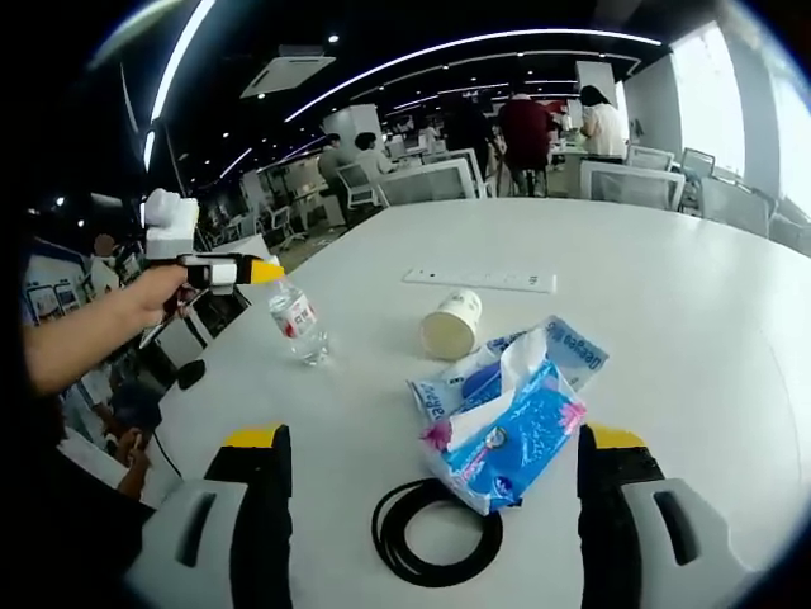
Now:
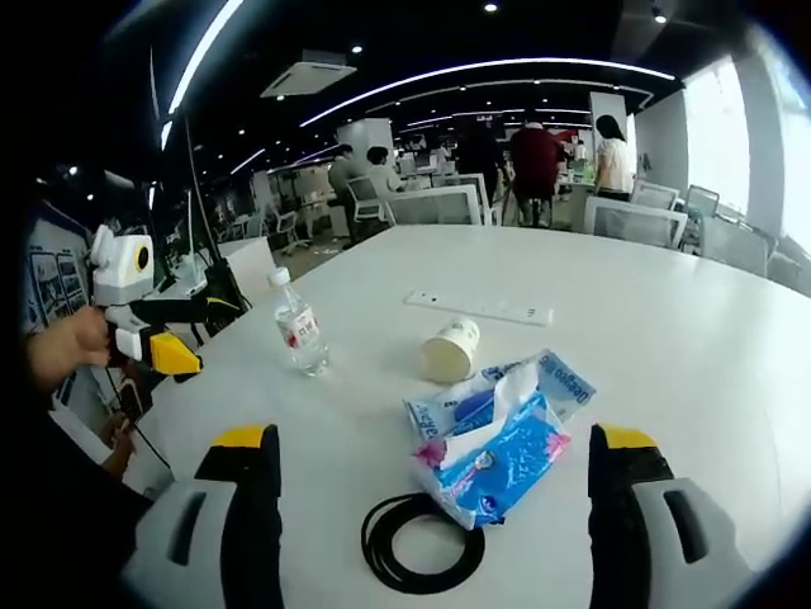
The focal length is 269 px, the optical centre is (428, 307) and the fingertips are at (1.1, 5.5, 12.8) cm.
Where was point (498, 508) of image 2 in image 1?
[514, 489]
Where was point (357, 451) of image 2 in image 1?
[363, 438]
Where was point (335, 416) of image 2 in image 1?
[339, 405]
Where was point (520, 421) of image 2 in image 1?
[530, 393]
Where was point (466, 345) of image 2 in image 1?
[468, 318]
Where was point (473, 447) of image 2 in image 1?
[482, 424]
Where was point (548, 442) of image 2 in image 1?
[562, 413]
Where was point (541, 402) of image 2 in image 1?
[552, 371]
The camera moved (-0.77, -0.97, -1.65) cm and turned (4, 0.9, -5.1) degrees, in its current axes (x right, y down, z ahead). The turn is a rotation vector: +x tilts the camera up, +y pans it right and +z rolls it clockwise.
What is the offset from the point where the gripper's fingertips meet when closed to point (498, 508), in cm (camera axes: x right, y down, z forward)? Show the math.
In image 1: (514, 489)
Lens distortion: too large to triangulate
Estimated depth ≈ 17.5 cm
Right of the camera ≈ 5.9 cm
Down from the camera ≈ 17.0 cm
Offset = (right, down, depth) − fingertips = (5.9, 17.0, 17.5) − (1.1, 5.5, 12.8) = (4.8, 11.5, 4.7) cm
Between the fingers? no
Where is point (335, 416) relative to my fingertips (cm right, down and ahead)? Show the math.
In image 1: (339, 405)
Lens distortion: too large to triangulate
Estimated depth ≈ 33.3 cm
Right of the camera ≈ -12.9 cm
Down from the camera ≈ 15.0 cm
Offset = (right, down, depth) − fingertips = (-12.9, 15.0, 33.3) − (1.1, 5.5, 12.8) = (-14.0, 9.5, 20.5) cm
Between the fingers? no
